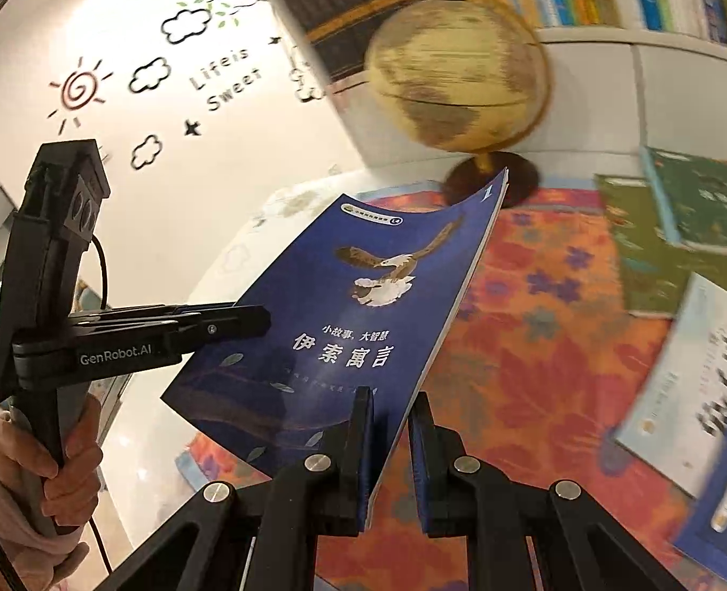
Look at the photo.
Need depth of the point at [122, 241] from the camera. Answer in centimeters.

Estimated at 113.6 cm.

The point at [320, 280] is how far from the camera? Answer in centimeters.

Looks like 22.3 cm.

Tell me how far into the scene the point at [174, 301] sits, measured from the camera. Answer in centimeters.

137.1 cm.

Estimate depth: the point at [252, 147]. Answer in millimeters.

It's about 1593 mm away.

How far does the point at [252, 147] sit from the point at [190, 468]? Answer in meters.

They're about 1.681 m apart.

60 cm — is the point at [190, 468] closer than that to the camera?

Yes.

